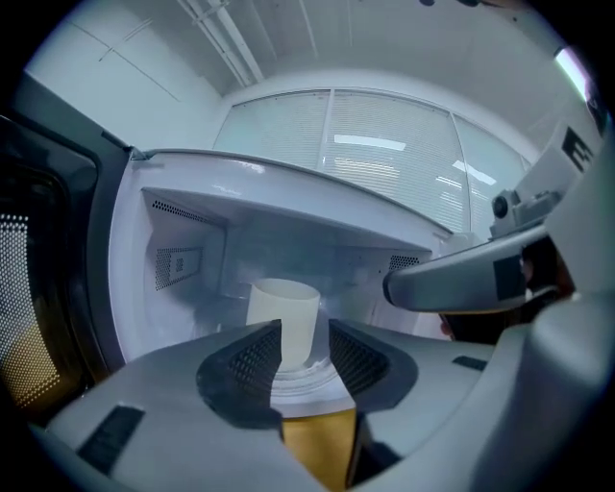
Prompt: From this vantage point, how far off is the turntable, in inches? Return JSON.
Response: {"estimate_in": 5.4}

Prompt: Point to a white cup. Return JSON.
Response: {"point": [284, 306]}

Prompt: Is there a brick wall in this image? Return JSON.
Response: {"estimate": false}

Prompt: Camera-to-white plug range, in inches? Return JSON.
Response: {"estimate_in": null}

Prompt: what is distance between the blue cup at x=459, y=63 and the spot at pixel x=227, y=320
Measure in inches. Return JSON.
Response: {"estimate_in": null}

